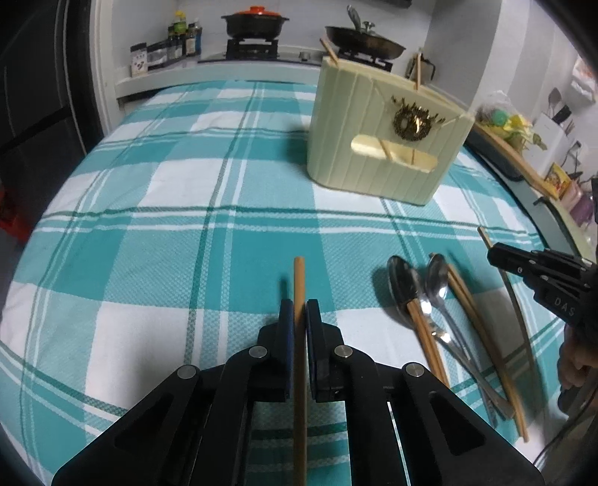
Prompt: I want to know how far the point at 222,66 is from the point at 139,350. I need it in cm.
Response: 63.8

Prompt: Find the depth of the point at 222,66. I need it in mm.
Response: 442

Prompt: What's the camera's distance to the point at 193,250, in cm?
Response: 16.6

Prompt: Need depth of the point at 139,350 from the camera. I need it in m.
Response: 0.113

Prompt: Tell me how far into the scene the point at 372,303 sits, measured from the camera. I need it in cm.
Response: 15.9

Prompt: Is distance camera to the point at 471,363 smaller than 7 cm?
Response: No.

